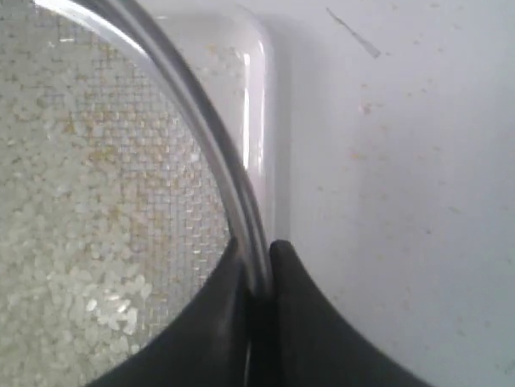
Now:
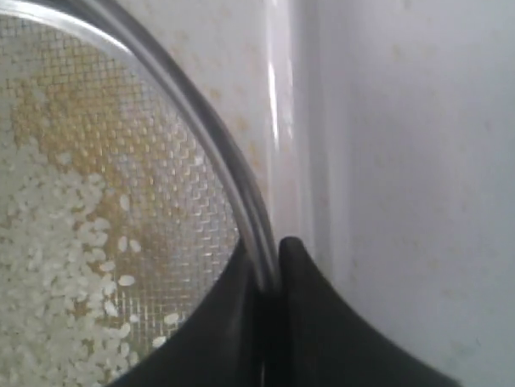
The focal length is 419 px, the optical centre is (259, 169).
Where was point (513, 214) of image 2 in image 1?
[474, 303]
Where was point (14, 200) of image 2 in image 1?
[23, 292]
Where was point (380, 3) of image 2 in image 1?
[357, 107]
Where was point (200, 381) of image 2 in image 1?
on the gripper
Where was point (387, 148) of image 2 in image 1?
[363, 238]
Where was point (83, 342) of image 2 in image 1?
out of view
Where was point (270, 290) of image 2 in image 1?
on the gripper
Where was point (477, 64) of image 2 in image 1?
[442, 165]
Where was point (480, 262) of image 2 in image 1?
[445, 346]
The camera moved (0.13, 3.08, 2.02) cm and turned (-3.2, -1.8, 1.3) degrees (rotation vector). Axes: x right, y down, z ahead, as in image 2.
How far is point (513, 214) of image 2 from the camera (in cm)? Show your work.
Same point in image 1: (474, 303)
Lens distortion: small
Corrected for the turn = (474, 303) rotated by (3.2, 1.8, -1.3) degrees = (490, 275)
Shift in y = 275 - 214 = 61 px
Pixels from centre = 275 - 169 = 106 px
Depth = (focal length * move down - pixels from centre * move ahead) / shift = (419 * 3.08 - 106 * 2.02) / 61 = (1290.52 - 214.12) / 61 = 1076.4 / 61 = 17.6 cm
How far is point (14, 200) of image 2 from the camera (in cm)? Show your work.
Same point in image 1: (23, 292)
Lens distortion: small
Corrected for the turn = (23, 292) rotated by (3.2, 1.8, -1.3) degrees = (46, 270)
Shift in y = 270 - 200 = 70 px
Pixels from centre = 270 - 169 = 101 px
Depth = (focal length * move down - pixels from centre * move ahead) / shift = (419 * 3.08 - 101 * 2.02) / 70 = (1290.52 - 204.02) / 70 = 1086.5 / 70 = 15.5 cm
